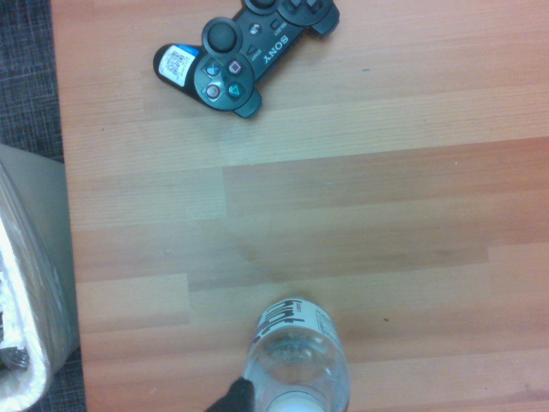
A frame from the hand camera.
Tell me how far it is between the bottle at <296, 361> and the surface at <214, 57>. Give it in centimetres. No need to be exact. 23 centimetres
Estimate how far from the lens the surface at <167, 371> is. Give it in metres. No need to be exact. 0.43 metres
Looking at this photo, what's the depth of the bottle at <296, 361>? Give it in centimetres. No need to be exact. 29 centimetres
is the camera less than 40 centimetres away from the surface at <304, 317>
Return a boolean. true
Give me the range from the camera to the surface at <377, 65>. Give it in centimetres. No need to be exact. 43 centimetres
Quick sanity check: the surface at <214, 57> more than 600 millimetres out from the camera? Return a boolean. false
